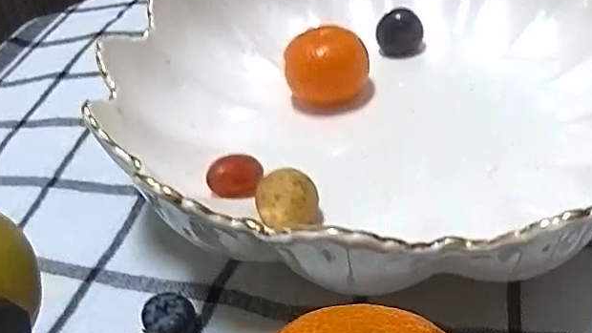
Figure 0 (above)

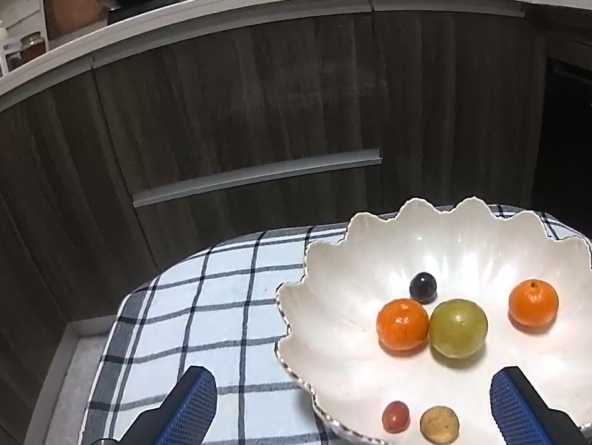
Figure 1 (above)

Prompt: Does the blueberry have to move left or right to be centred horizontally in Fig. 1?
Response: left

